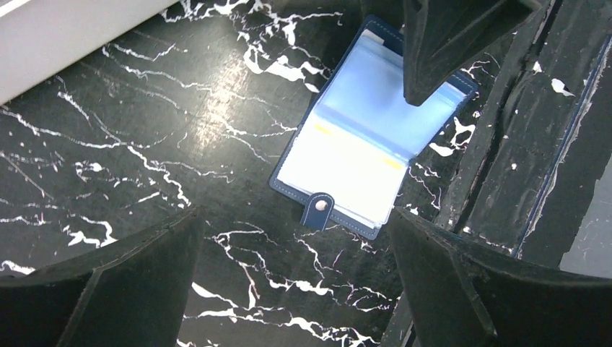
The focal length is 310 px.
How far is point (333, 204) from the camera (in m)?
0.242
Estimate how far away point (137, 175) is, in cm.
24.5
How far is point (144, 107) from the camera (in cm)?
24.2
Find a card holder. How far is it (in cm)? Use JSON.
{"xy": [360, 108], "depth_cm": 24.6}
